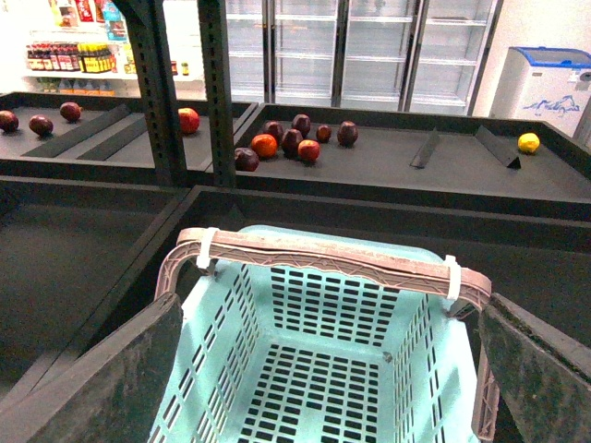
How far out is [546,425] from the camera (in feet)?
0.25

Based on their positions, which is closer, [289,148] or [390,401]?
[390,401]

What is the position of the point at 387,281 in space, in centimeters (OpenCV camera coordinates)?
(7.3, 4.3, 29.0)

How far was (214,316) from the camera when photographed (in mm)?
434

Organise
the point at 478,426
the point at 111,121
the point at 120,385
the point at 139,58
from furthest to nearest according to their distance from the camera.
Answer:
the point at 111,121 → the point at 139,58 → the point at 478,426 → the point at 120,385

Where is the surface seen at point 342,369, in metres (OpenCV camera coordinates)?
(0.071, 0.216, 0.554)

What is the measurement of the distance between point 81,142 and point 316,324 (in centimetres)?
131.6

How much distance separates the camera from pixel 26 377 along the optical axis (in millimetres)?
474

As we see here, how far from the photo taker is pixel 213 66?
2.544ft

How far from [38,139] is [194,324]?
142.4cm

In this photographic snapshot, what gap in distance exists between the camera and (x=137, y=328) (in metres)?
0.08

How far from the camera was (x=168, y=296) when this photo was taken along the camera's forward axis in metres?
0.10

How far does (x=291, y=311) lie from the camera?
0.58m

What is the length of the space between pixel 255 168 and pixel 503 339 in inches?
43.68

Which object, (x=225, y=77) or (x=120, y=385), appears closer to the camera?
(x=120, y=385)

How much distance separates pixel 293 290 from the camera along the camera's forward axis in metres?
0.56

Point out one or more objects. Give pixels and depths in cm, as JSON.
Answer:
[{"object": "basket", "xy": [314, 369], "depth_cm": 55.2}, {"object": "handle", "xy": [323, 259], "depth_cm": 29.6}]

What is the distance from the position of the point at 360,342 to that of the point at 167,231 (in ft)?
1.47
